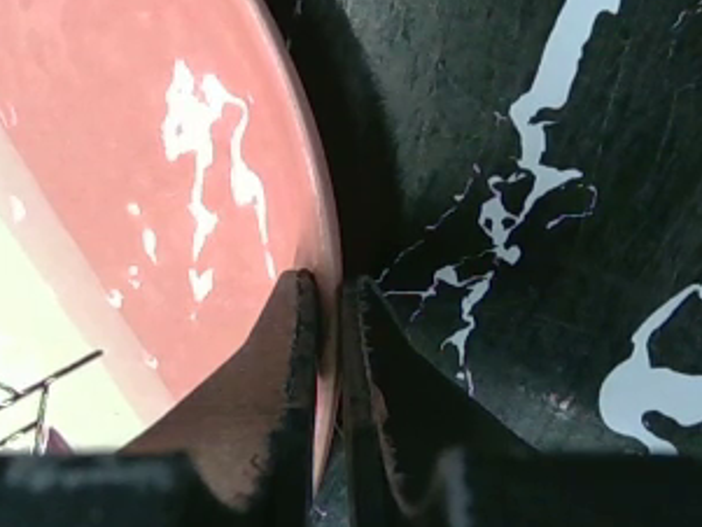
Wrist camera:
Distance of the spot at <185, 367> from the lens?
about 167 mm
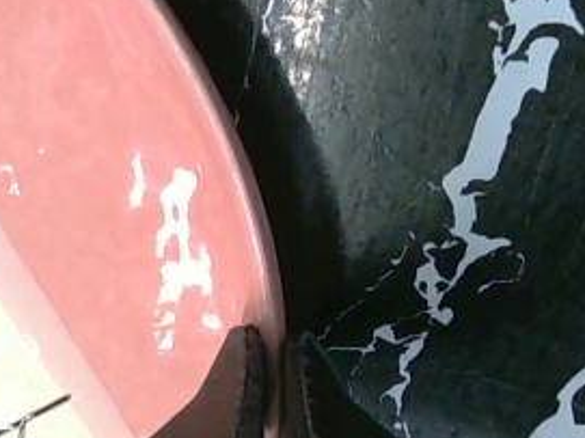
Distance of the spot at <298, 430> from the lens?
about 96 mm
